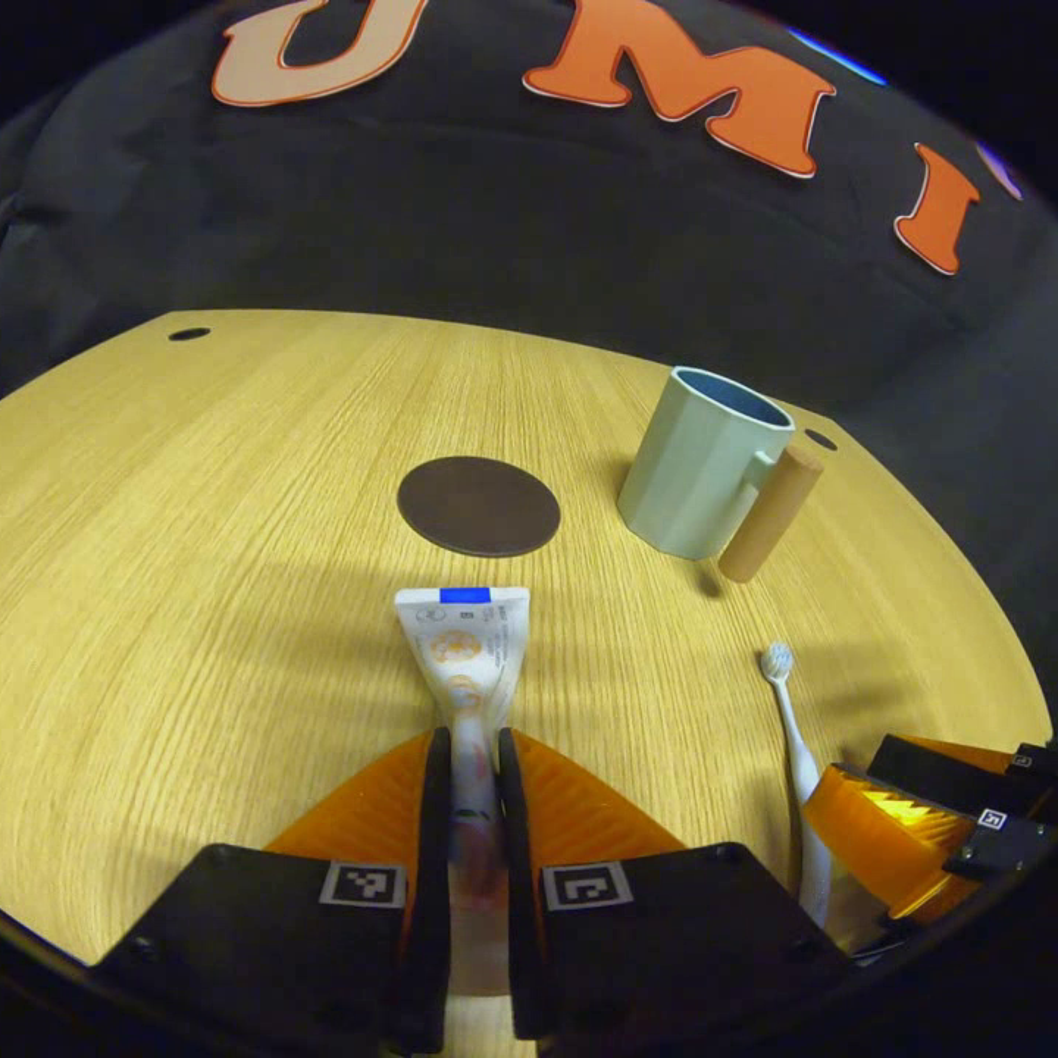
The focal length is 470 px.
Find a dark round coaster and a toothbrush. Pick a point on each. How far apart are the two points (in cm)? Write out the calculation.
Dark round coaster: at (481, 509), depth ≈ 27.1 cm
Toothbrush: at (775, 663), depth ≈ 19.7 cm
Difference in the image plane ≈ 17.5 cm
Depth difference = 27.1 − 19.7 = 7.4 cm
Total distance = √(difference in the image plane² + depth difference²) = √(17.5² + 7.4²) = 19.0 cm
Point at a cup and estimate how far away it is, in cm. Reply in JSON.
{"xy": [710, 487], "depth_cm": 22.9}
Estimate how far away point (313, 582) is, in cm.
21.3
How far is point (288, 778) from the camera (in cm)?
14.2
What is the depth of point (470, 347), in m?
0.462
